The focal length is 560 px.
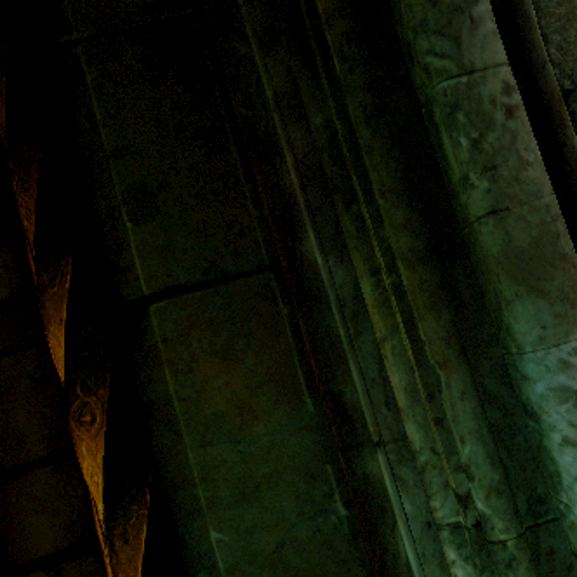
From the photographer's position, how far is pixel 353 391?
60.0 inches

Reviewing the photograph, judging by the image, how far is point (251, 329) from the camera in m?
2.48

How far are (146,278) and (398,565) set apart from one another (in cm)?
159

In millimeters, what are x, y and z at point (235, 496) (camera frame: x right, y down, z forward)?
(-207, 868, 2386)

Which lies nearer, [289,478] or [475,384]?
[475,384]

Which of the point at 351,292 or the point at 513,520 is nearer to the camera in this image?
the point at 513,520

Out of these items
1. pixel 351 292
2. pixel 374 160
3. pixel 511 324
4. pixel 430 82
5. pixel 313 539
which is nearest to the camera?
pixel 511 324

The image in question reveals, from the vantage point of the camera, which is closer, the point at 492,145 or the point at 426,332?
the point at 492,145

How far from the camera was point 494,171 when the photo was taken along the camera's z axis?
911 millimetres

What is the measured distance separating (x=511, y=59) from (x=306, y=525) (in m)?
1.98

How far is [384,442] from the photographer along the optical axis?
58.2 inches

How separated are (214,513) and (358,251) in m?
1.64

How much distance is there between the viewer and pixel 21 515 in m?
3.00

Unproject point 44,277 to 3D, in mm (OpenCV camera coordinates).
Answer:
(-1091, -52, 2738)

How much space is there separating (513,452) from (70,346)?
217 centimetres

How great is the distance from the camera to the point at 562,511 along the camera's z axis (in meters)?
0.92

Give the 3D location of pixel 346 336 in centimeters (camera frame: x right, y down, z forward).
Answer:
(16, 13, 151)

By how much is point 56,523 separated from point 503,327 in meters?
2.76

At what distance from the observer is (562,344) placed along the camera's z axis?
0.87 m

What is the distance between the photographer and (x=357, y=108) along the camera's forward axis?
104 cm

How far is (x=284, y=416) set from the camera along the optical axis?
7.93ft

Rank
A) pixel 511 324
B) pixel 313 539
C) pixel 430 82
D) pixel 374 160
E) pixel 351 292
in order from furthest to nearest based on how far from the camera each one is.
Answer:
1. pixel 313 539
2. pixel 351 292
3. pixel 374 160
4. pixel 430 82
5. pixel 511 324

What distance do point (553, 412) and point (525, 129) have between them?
49 cm
